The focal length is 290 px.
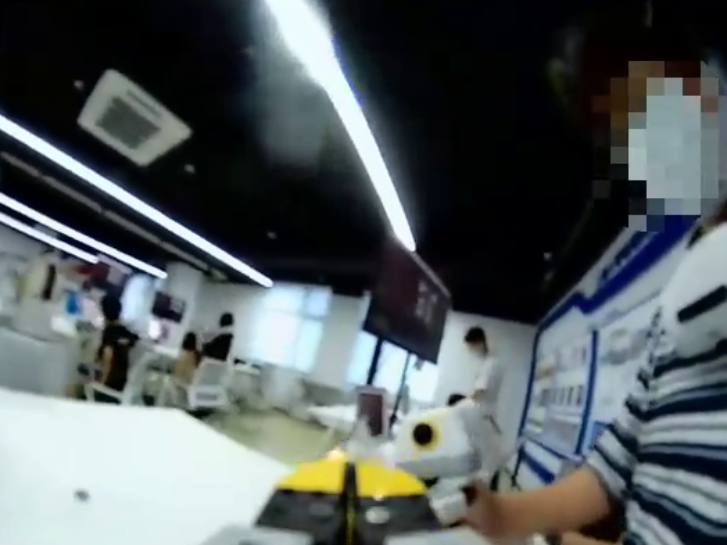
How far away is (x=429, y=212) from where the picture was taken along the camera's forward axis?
9.594ft

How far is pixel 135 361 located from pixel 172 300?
5.685 feet

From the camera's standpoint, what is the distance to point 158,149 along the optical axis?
5.880 ft

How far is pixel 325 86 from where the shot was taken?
4.486 ft

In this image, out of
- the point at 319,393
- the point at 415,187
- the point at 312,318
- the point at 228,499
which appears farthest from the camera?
the point at 312,318

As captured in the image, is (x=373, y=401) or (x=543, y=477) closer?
(x=373, y=401)

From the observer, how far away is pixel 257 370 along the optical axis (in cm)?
387.3

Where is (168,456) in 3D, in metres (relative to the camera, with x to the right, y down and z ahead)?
(-0.540, 0.480, 0.542)

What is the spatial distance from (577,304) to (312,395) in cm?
403.5

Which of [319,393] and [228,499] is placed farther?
[319,393]

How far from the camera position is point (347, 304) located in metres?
5.053

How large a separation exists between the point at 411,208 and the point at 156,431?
2788 mm

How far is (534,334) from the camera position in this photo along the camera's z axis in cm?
391.5

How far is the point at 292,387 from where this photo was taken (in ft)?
14.368

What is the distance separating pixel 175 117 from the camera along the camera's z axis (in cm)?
152.8

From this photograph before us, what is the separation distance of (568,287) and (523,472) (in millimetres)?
2259

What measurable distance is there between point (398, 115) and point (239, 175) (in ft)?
5.673

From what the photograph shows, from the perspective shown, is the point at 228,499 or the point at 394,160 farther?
the point at 394,160

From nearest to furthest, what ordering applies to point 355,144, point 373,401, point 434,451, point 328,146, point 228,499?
point 434,451, point 228,499, point 373,401, point 355,144, point 328,146

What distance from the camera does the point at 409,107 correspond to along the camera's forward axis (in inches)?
69.53

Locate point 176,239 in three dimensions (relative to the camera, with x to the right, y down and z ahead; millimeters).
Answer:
(-3449, -771, 4640)

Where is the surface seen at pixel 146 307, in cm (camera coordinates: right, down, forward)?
(-422.1, 48.2, 450.8)

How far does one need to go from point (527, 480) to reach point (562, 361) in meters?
1.348
